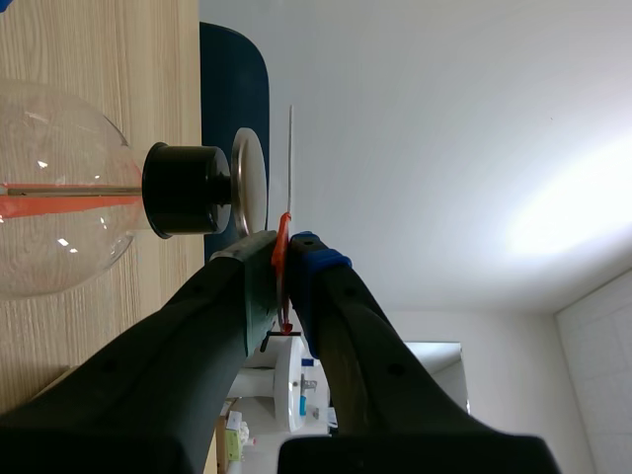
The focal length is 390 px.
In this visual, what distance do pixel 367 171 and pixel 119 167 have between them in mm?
1322

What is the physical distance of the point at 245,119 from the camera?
2.070ft

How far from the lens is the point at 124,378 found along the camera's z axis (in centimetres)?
6.1

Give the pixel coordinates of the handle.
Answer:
(283, 230)

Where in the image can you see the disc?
[250, 183]

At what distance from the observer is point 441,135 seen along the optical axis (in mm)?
1266

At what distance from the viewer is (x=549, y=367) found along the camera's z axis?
244.1 centimetres

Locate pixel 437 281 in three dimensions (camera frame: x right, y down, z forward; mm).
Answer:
(670, 272, 2227)

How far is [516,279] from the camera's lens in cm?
216.3

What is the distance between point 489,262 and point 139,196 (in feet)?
6.794

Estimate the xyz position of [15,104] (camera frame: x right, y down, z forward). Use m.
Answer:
(-0.110, -0.047, 0.136)

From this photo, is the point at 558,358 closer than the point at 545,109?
No

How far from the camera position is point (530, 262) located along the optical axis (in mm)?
1969

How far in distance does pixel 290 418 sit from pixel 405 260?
1.076 meters

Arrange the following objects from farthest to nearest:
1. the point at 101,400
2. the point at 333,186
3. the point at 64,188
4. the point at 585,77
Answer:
the point at 333,186
the point at 585,77
the point at 64,188
the point at 101,400

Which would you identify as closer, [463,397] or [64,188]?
[64,188]

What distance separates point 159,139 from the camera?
15.92 inches

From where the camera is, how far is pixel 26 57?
9.15 inches

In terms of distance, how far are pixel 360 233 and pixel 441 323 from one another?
120.2 centimetres
